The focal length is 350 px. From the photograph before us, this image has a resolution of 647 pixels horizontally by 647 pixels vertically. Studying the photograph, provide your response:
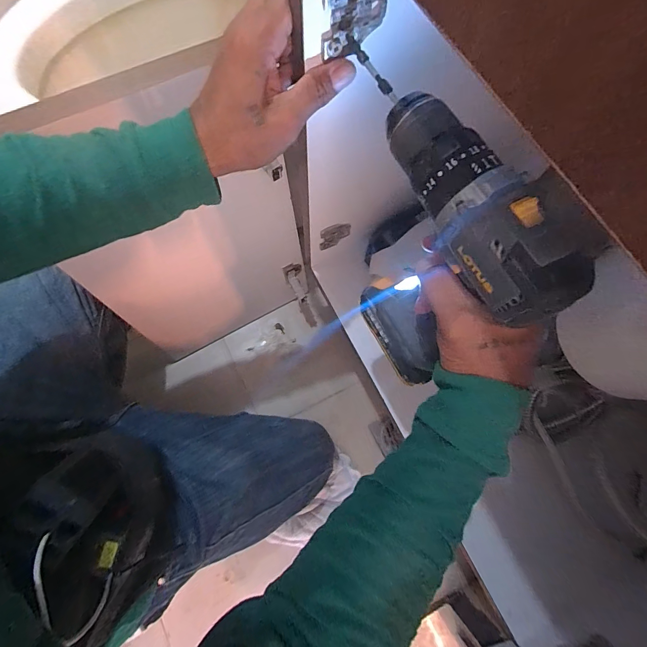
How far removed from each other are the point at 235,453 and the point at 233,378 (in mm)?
268

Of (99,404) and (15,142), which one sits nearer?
(15,142)

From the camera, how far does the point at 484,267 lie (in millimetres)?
198

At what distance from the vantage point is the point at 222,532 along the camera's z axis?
452 millimetres

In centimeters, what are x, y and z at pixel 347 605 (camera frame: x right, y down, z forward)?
(1.5, 18.2, 22.7)

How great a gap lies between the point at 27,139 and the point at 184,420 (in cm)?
38.5

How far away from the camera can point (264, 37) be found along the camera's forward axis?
242 millimetres

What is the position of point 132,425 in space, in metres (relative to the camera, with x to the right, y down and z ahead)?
(-0.259, 0.139, 0.476)

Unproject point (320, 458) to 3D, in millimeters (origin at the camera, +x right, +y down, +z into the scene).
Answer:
(-5, 227, 591)

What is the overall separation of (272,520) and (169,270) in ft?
1.345

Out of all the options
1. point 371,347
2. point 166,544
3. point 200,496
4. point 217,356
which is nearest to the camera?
point 166,544

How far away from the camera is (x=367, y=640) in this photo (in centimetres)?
21.6

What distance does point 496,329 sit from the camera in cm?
22.4

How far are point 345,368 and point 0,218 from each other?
604 millimetres

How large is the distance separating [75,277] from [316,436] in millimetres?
444

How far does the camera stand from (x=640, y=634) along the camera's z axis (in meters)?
0.400

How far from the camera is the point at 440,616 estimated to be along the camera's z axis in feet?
2.104

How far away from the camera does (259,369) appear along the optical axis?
2.514 ft

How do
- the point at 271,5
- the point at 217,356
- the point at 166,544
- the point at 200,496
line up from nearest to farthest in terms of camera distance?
1. the point at 271,5
2. the point at 166,544
3. the point at 200,496
4. the point at 217,356

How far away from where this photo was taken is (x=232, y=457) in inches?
19.70

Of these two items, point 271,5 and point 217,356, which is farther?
point 217,356

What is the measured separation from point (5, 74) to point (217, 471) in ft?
1.927

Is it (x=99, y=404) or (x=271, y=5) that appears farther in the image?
(x=99, y=404)
